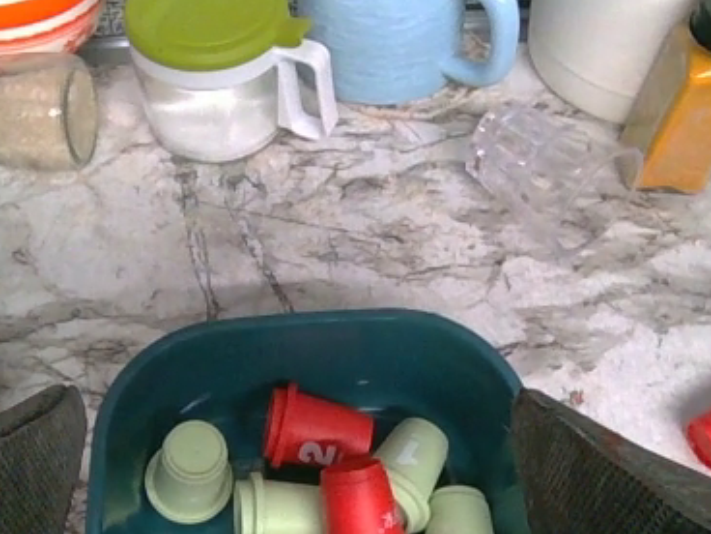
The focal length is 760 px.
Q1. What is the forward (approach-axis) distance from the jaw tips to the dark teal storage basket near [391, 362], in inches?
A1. 4.3in.

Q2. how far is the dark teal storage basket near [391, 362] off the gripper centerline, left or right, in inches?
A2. 1.7in to the right.

